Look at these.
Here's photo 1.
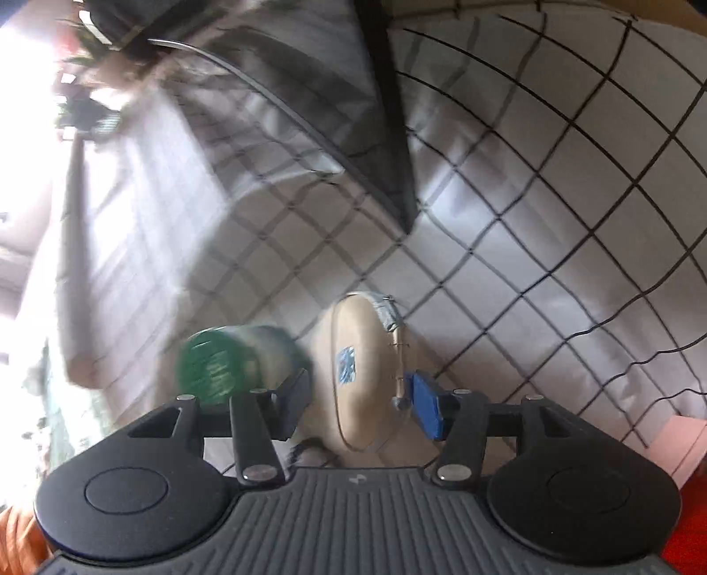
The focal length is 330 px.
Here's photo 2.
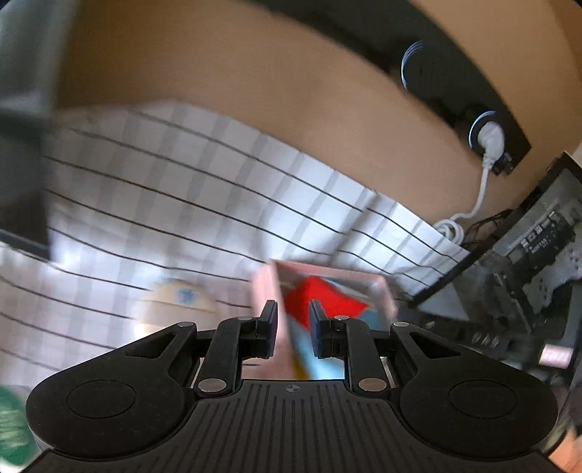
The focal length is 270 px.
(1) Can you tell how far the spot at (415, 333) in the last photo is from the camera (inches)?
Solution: 3.3
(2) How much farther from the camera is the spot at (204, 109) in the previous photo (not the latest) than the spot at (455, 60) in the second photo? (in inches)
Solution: 4.6
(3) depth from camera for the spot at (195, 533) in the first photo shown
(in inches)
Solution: 1.5
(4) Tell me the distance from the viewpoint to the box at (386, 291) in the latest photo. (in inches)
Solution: 15.9
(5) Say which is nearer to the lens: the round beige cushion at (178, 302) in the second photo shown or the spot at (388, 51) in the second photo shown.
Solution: spot at (388, 51) in the second photo shown
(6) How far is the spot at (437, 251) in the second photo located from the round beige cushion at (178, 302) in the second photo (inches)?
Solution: 15.2
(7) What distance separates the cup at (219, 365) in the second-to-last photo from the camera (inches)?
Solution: 7.3
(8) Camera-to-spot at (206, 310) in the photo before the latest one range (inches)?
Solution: 11.3
